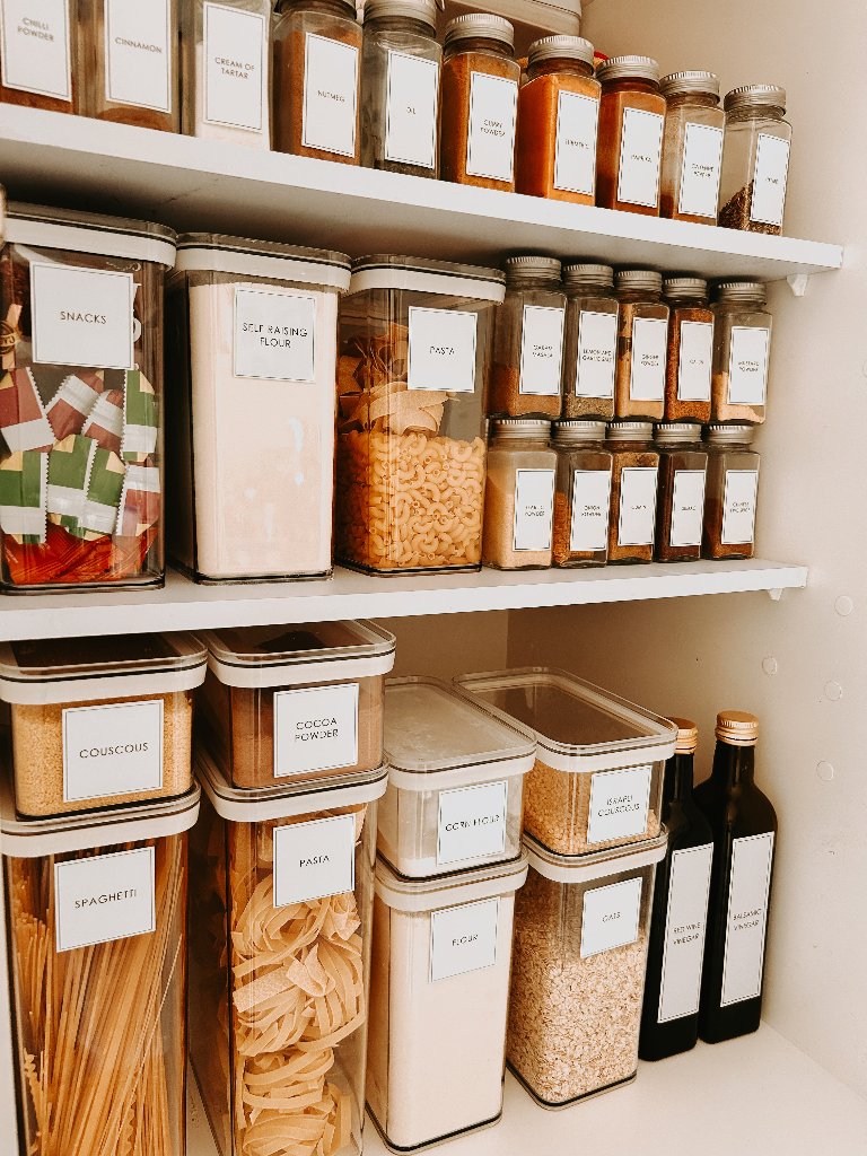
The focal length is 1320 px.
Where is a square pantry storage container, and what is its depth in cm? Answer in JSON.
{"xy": [252, 406], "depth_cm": 79.3}
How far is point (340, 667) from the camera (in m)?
0.811
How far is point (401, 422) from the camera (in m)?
0.851
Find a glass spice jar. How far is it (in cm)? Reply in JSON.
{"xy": [479, 103], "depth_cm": 82.9}
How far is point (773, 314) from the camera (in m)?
1.005
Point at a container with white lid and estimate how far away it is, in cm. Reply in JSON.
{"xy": [580, 970], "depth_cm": 91.7}
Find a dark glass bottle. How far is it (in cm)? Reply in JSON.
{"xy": [677, 912], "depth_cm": 97.2}
